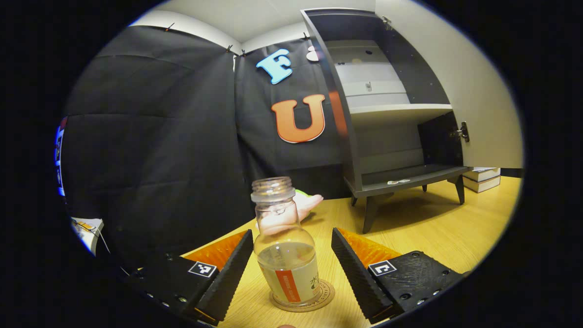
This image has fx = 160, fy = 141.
Do you think the pink soft toy seen at (302, 207) or the grey cabinet seen at (390, 111) is closer to the camera?
=> The grey cabinet
Where along the depth axis is the spot at (292, 123), counting from the camera? Measure in m.
=> 0.831 m
How far away does the spot at (386, 74) sit from the point where this was shot? Measure in m.
=> 0.514 m
